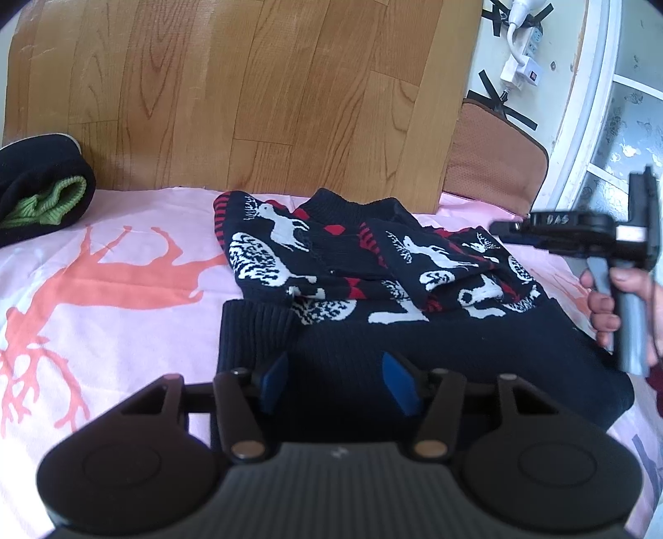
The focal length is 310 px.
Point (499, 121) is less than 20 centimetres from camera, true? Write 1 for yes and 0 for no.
0
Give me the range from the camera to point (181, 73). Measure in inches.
Looks like 12.1 inches.
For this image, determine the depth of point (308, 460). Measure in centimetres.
The depth is 5.5 centimetres.
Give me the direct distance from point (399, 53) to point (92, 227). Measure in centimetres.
I get 47.6 centimetres.
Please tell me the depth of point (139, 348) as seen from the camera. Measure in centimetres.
Its depth is about 15.2 centimetres.
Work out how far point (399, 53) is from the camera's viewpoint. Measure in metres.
Around 0.380 metres.
